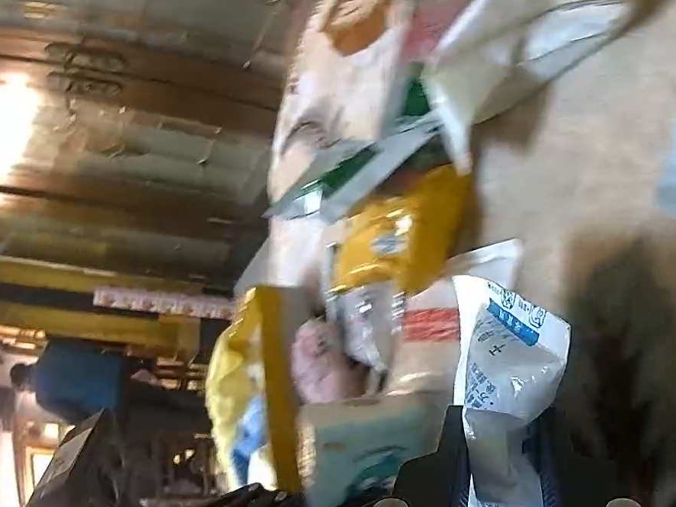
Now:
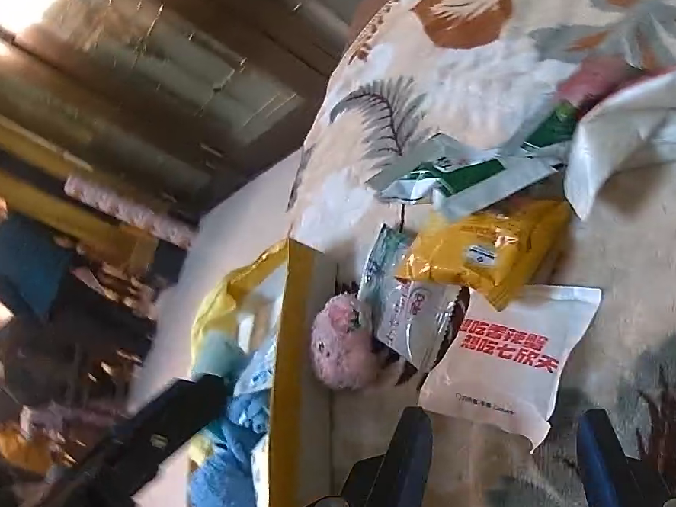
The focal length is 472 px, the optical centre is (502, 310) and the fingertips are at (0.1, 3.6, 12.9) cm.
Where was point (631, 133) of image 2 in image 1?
[488, 66]
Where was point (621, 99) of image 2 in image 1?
[453, 37]
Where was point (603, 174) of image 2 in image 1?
[466, 119]
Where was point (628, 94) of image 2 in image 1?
[458, 29]
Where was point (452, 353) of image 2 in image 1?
[401, 349]
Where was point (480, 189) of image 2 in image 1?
[357, 180]
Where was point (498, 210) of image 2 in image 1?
[389, 194]
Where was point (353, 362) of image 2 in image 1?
[333, 383]
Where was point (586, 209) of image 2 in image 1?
[464, 161]
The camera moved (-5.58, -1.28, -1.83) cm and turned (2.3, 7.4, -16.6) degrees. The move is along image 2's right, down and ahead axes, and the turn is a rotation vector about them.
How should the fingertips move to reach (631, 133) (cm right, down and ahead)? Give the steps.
In image 1: (488, 66)
Lens distortion: significant, but it mostly cancels in the depth
With the camera's turn undone = (488, 66) rotated by (-2.3, -7.4, 16.6) degrees = (495, 86)
Parallax in x = 495 - 631 = -136 px
Pixels from centre = 495 - 502 = -7 px
Depth = (focal length · move right - pixels from centre · move ahead) / parallax = (472 · (-5.58) - (-7) · (-1.83)) / (-136) = (-2633.76 - 12.81) / (-136) = -2646.57 / (-136) = 19.5 cm
Right of the camera ≈ 5.7 cm
Down from the camera ≈ -7.9 cm
Offset = (right, down, depth) - fingertips = (5.7, -7.9, 19.5) - (0.1, 3.6, 12.9) = (5.6, -11.5, 6.6) cm
Between the fingers? no
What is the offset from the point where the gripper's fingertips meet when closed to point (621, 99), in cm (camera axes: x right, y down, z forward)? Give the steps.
In image 1: (453, 37)
Lens distortion: significant, but it mostly cancels in the depth
With the camera's turn undone = (453, 37) rotated by (-2.3, -7.4, 16.6) degrees = (470, 47)
Parallax in x = 470 - 621 = -151 px
Pixels from centre = 470 - 502 = -32 px
Depth = (focal length · move right - pixels from centre · move ahead) / parallax = (472 · (-5.58) - (-32) · (-1.83)) / (-151) = (-2633.76 - 58.56) / (-151) = -2692.32 / (-151) = 17.8 cm
Right of the camera ≈ 4.9 cm
Down from the camera ≈ -8.8 cm
Offset = (right, down, depth) - fingertips = (4.9, -8.8, 17.8) - (0.1, 3.6, 12.9) = (4.8, -12.4, 4.9) cm
Between the fingers? no
